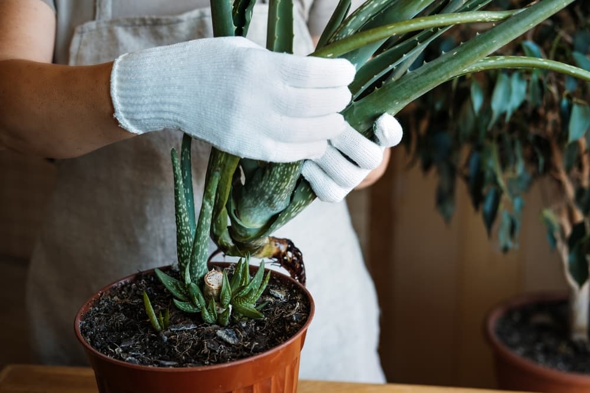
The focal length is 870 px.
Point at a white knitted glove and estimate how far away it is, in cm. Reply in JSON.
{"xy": [235, 97], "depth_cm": 74.6}
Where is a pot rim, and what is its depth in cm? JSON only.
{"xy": [189, 368], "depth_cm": 69.1}
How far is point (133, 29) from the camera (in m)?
0.990
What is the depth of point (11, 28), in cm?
89.8
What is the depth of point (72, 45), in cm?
98.9
